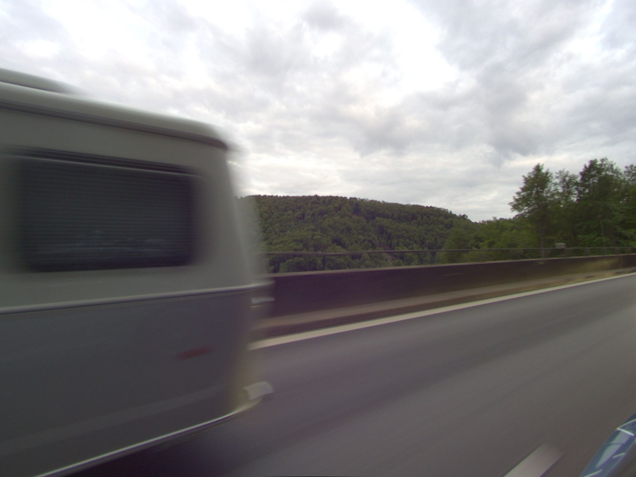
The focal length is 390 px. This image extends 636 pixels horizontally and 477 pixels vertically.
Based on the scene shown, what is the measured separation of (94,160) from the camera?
6.04ft

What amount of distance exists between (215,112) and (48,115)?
0.84 m

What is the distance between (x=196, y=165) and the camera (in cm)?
216

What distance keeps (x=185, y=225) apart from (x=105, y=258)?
46cm

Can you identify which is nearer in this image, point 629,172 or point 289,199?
point 289,199

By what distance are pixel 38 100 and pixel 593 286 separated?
593 inches

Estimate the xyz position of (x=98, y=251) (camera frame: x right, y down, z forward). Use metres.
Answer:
(-1.02, 0.06, 1.82)

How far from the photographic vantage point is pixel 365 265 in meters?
8.64

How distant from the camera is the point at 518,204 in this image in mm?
80057

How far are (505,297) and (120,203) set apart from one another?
1023cm

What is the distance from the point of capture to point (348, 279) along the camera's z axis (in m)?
8.08

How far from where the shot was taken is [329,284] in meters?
7.72

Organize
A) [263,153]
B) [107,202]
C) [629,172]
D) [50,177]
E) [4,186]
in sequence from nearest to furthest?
[4,186] < [50,177] < [107,202] < [263,153] < [629,172]

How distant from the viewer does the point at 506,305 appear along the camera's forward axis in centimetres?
897

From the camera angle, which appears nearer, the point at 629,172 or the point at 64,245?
the point at 64,245

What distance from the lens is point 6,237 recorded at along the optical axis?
63.2 inches

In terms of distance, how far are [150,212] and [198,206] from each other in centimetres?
31

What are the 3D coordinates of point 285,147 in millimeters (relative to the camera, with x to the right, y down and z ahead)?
(-218, -585, 2632)

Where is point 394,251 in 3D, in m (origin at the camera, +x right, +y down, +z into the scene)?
(1.82, 0.29, 9.39)

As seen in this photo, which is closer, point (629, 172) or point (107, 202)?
point (107, 202)

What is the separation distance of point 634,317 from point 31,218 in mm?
9495

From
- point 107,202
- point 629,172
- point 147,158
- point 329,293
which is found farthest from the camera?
point 629,172

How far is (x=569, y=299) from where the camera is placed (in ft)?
31.8
